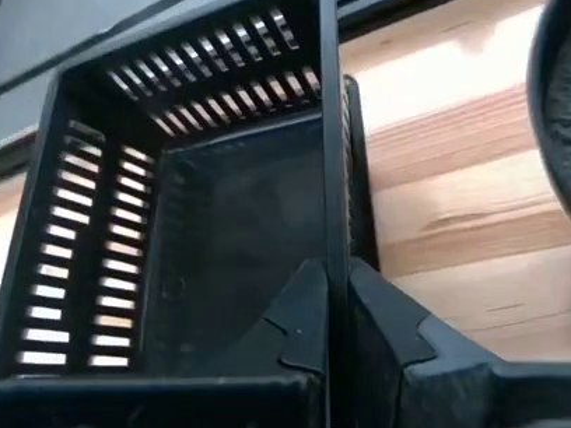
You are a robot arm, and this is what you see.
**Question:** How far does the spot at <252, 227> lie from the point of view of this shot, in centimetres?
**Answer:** 18.8

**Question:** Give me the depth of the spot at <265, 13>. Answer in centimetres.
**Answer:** 15.6

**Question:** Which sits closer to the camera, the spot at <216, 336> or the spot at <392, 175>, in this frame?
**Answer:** spot at <216, 336>

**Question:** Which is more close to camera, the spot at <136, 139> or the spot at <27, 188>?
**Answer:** spot at <27, 188>

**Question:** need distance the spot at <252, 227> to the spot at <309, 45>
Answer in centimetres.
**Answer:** 7.5

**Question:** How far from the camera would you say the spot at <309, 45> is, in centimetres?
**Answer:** 16.5

